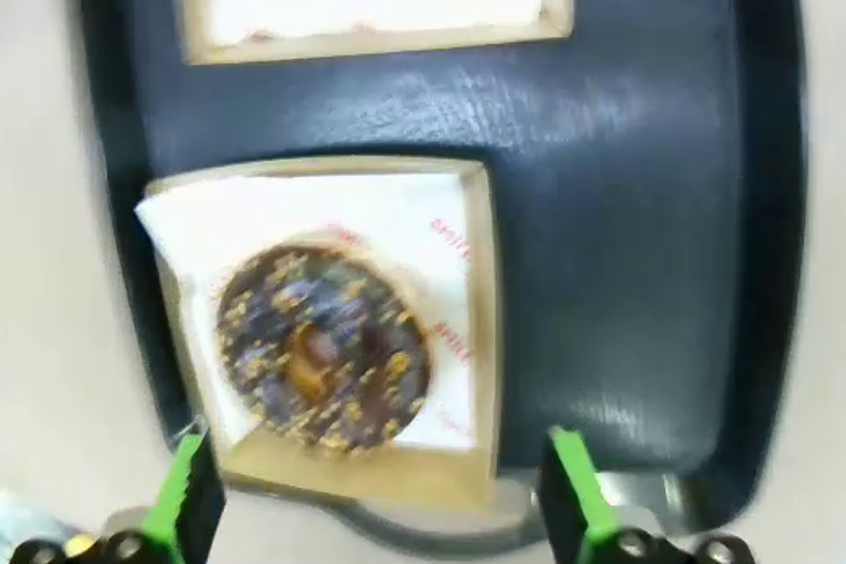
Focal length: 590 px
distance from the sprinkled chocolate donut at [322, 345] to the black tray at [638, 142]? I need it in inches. Around 5.7 inches, point to point.
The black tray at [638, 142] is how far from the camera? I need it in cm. That's 19.7 centimetres.
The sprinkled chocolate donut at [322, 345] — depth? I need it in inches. Estimated at 9.1 inches.
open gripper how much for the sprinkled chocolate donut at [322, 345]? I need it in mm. About 91 millimetres.
